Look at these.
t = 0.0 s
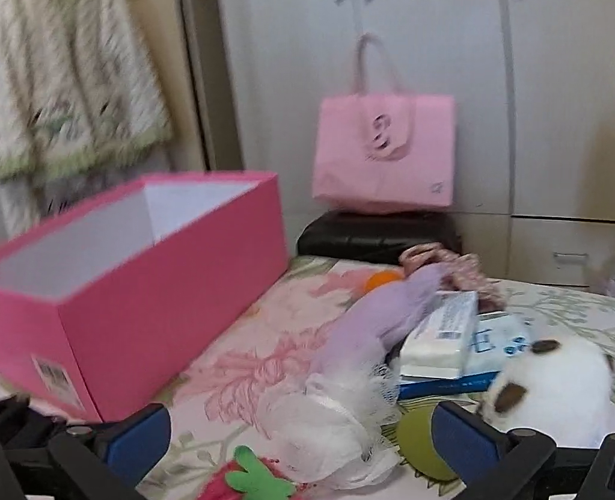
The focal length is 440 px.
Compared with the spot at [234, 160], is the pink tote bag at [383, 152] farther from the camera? no
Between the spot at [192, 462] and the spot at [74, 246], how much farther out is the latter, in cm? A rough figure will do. 21cm
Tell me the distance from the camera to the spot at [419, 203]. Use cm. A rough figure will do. 94cm
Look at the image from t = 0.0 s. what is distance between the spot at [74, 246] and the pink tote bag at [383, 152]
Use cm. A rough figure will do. 70cm
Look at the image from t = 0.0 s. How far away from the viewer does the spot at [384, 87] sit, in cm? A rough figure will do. 103cm
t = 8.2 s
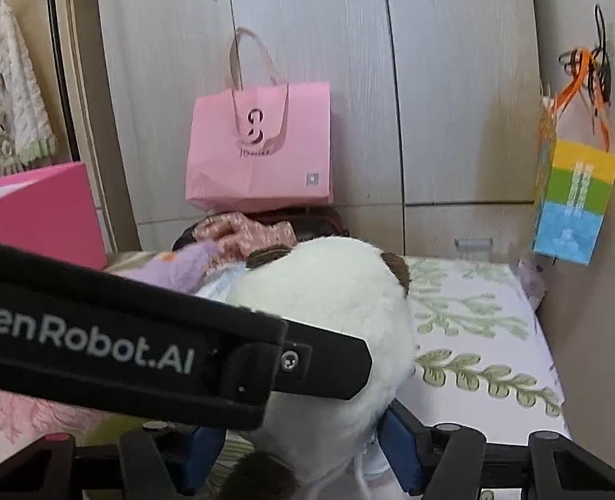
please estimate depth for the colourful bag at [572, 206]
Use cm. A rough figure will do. 59cm
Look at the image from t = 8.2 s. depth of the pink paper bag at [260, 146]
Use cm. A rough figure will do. 92cm
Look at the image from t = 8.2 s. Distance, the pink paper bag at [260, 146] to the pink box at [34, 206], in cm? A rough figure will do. 63cm
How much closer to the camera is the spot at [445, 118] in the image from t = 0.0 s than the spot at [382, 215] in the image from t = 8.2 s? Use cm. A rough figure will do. 15cm
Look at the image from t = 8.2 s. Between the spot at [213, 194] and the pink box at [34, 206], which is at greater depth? the spot at [213, 194]
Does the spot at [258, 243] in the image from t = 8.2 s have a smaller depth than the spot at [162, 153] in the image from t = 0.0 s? yes
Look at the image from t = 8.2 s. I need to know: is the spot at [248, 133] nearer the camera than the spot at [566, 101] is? no
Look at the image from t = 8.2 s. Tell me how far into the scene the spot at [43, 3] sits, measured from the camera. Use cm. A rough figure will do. 104cm
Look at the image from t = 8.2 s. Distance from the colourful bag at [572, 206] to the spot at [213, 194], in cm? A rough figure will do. 69cm
